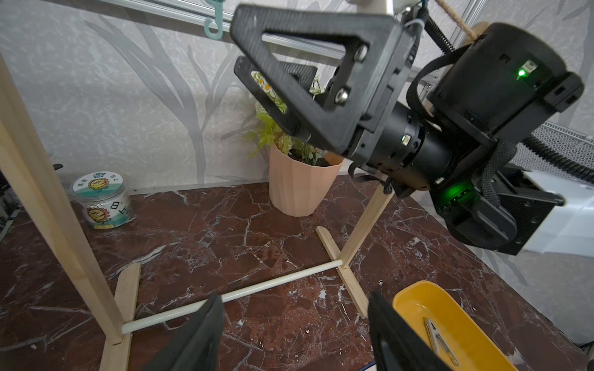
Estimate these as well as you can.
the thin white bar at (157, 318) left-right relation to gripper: left
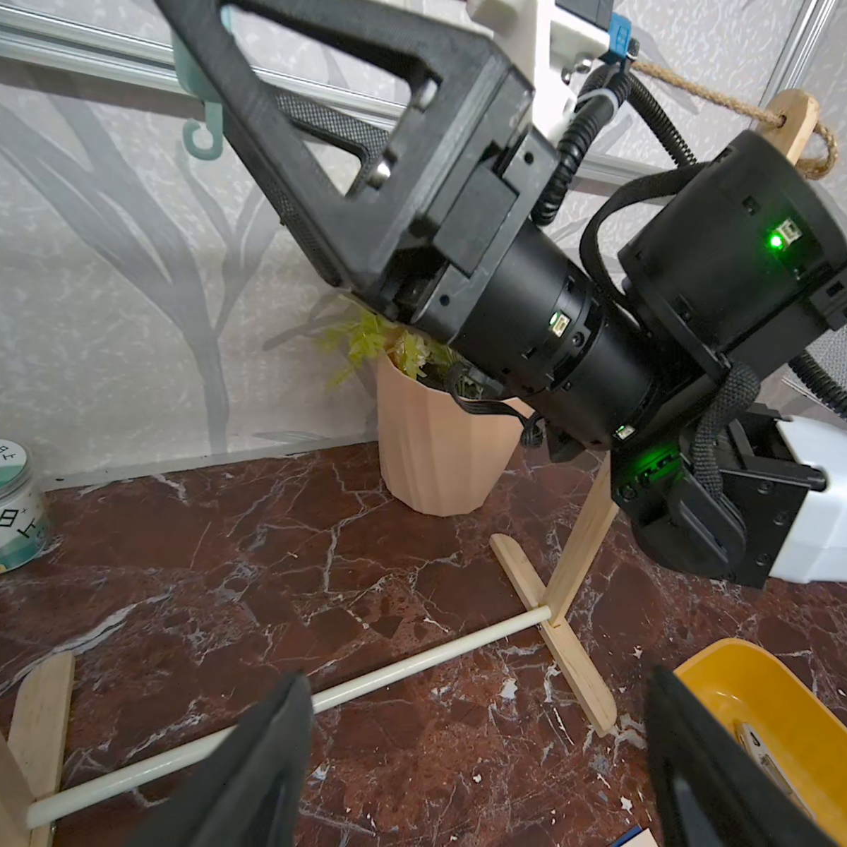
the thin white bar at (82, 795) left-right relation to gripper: left
